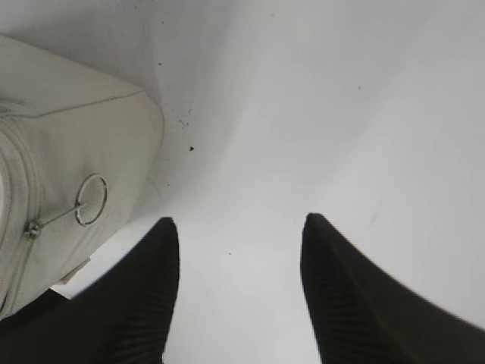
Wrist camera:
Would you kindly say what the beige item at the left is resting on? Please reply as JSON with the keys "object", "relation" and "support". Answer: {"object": "beige fabric item", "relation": "on", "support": "pale grey surface"}
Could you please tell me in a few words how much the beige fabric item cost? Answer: The photo can't show its price.
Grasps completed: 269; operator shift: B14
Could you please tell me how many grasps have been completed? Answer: 269 grasps have been completed.
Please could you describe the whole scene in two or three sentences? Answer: A beige, fabric-like item with a metal ring is partly visible at the left edge, lying on a plain pale grey surface with a few small dark specks. Two dark, blurry gripper fingers reach in from the bottom of the view. The rest of the surface is mostly empty.
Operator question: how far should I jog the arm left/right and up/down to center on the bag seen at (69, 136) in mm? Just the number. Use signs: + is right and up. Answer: -88, 7
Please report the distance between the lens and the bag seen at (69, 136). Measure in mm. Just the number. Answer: 197
